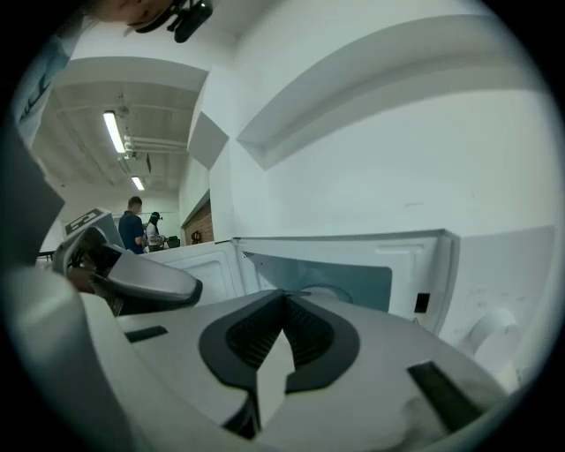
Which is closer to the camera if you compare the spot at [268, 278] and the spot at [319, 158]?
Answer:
spot at [268, 278]
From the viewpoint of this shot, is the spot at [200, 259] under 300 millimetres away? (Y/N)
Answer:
Y.
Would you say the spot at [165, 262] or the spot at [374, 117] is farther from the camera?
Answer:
spot at [374, 117]
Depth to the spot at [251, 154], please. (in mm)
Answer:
597
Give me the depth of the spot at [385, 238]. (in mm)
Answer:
99
